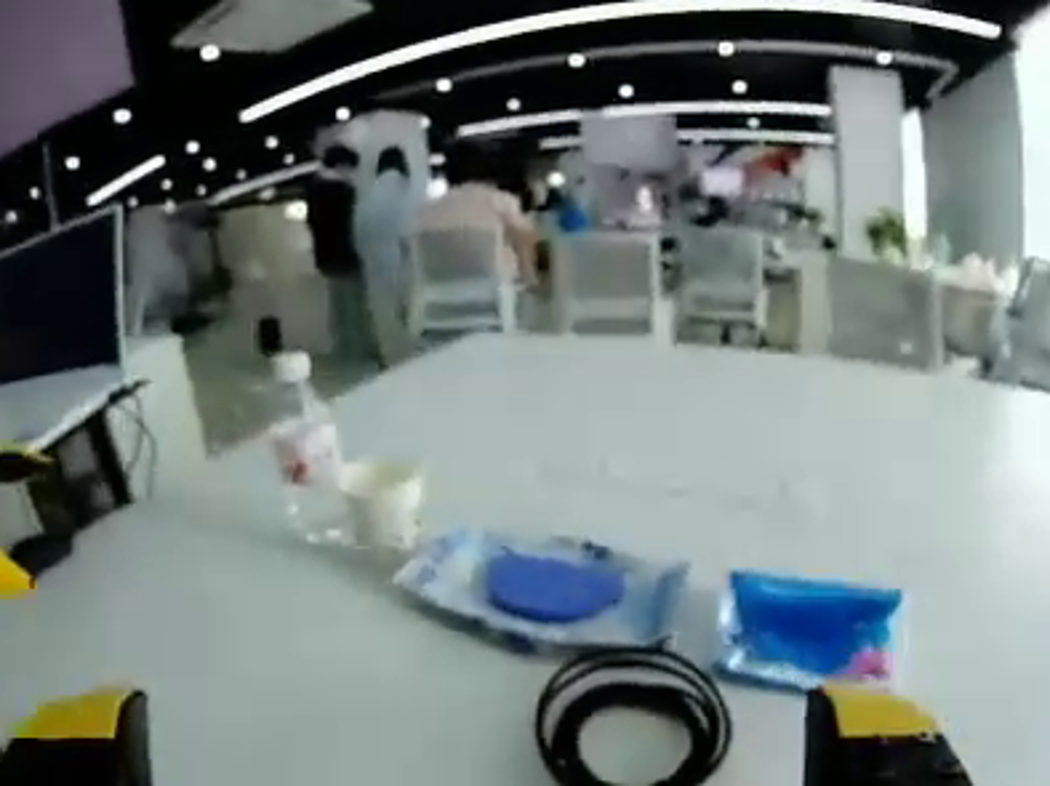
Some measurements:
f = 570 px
Which vertical edge of the picture, right or left, is furthest from the monitor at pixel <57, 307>? Answer in JSON. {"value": "right"}
From the camera's view, which side of the blue packet at pixel <792, 632> faces away from the cup, left or right, so a sideways reach there won't hit the cup? Answer in JSON. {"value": "right"}
In a camera frame with z pointing forward, is the z-offset from the thin white strip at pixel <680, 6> to the monitor negative or positive? Answer in JSON. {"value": "negative"}
The monitor sits toward which compass direction, east or west, if this photo was taken with the camera level and looking north? Answer in JSON. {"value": "west"}
If I tell you to grab whichever is farther right in the image, which do you take, the thin white strip or the cup? Answer in JSON. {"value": "the thin white strip"}
Hit the blue packet at pixel <792, 632> from its left side, as seen in the image: would it move toward the picture's middle? Answer in JSON. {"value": "no"}
